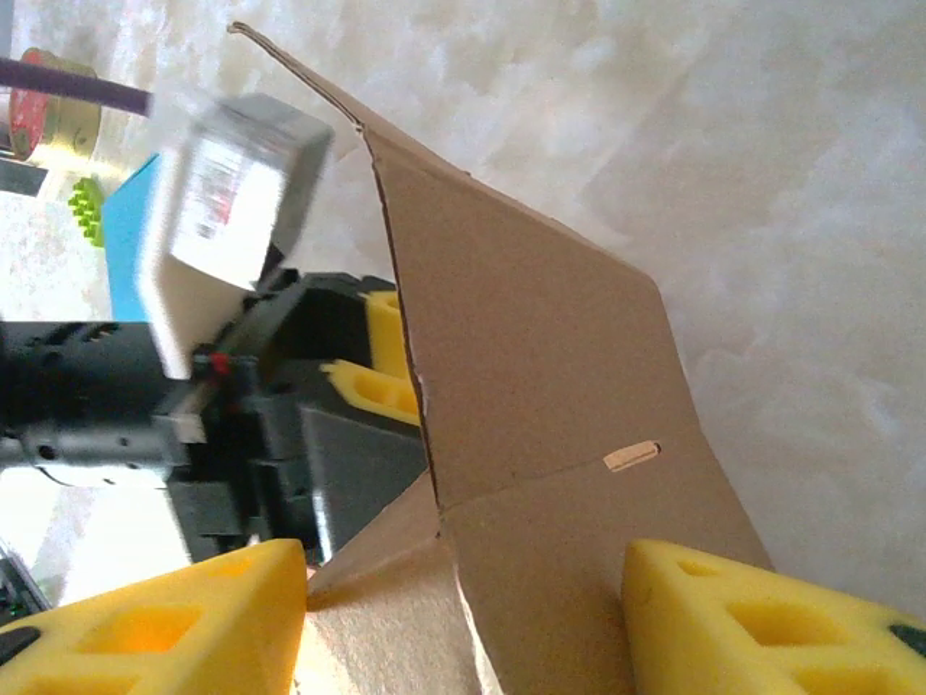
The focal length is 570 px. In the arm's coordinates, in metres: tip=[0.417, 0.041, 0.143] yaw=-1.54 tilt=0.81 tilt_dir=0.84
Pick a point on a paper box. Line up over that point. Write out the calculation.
Paper box: pixel (570, 452)
Where the gripper would land: (467, 568)
Gap right in the image ≈ 0.011 m
Gap up in the image ≈ 0.019 m
Image right, in the arm's axes = (cos(yaw), sin(yaw)) = (cos(-1.54), sin(-1.54)) = (0.031, -1.000)
Image up, in the arm's axes = (-sin(yaw), cos(yaw)) = (1.000, 0.031)
Move = gap right × image right + gap up × image up = 0.011 × (0.031, -1.000) + 0.019 × (1.000, 0.031) = (0.019, -0.010) m
Goal = tip + move = (0.417, 0.041) + (0.019, -0.010) = (0.436, 0.031) m
Length of the move = √(0.019² + (-0.010)²) = 0.021 m
Lined up before the move (within 0.02 m)? 0.021 ≥ 0.02, so no
